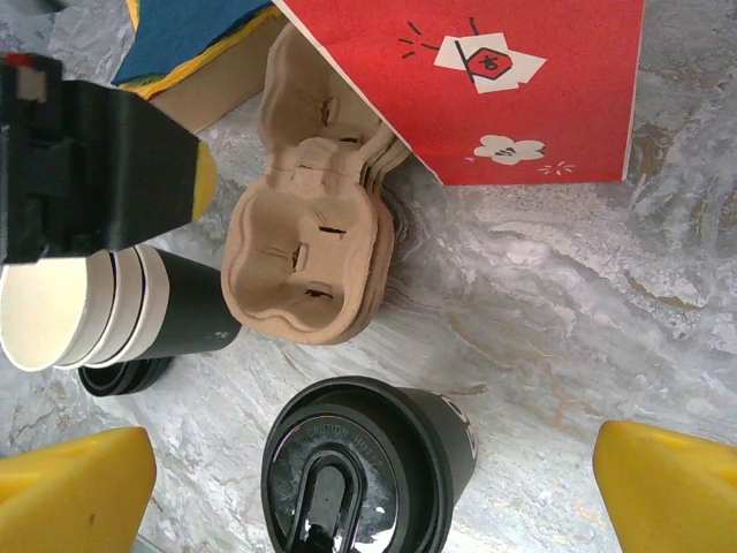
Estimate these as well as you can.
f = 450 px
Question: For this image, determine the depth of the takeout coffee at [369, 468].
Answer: 6.8 inches, roughly.

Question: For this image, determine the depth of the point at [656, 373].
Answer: 9.3 inches, roughly.

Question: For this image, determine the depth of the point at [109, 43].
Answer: 20.9 inches, roughly.

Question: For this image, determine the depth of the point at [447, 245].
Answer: 11.8 inches, roughly.

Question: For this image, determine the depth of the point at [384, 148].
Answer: 10.3 inches, roughly.

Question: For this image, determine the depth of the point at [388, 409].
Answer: 7.3 inches, roughly.

